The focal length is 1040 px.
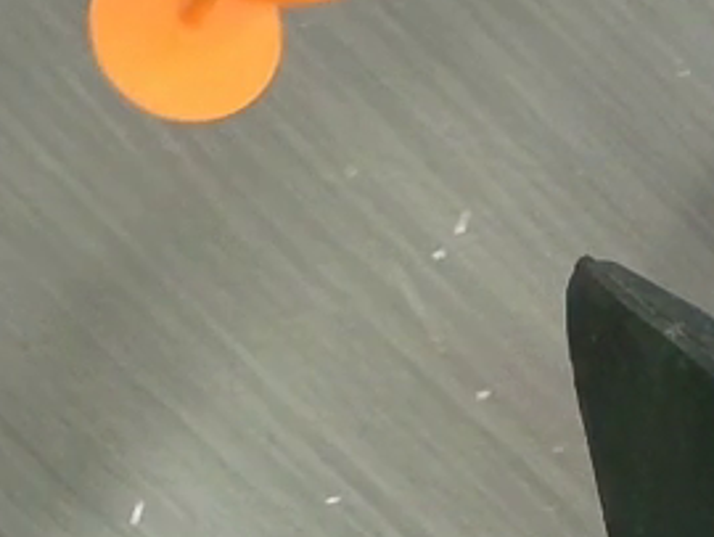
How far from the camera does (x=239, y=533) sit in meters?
0.359

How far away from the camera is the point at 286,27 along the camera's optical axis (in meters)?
0.402

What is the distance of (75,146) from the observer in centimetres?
35.9

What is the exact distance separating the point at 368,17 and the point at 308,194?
0.270 ft

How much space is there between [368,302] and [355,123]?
0.233 ft

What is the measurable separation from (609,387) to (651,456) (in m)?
0.015

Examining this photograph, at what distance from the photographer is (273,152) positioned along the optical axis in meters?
0.390

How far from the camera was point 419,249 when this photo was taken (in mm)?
407

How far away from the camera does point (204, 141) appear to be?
0.379 metres

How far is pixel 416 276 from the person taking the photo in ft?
1.326

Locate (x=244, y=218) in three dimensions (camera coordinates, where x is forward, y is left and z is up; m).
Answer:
(0.380, 0.042, 0.019)

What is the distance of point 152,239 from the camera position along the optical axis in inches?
14.35

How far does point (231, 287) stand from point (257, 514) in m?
0.078

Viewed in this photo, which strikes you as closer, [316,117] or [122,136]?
[122,136]

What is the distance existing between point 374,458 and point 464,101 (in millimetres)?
149

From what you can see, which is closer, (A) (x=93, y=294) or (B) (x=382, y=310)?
(A) (x=93, y=294)

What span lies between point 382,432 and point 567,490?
0.080 meters

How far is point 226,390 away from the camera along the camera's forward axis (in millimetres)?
366

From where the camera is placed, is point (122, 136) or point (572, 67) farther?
point (572, 67)

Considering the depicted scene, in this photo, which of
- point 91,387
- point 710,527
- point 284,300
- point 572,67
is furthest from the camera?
point 572,67

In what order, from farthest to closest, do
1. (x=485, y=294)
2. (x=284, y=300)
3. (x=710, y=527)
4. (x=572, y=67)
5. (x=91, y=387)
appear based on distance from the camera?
(x=572, y=67), (x=485, y=294), (x=284, y=300), (x=91, y=387), (x=710, y=527)

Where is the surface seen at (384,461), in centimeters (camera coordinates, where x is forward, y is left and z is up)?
(38.5, -0.9, -6.9)

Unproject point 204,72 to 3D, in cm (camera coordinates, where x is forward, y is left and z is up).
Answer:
(38.1, 5.7, 7.3)
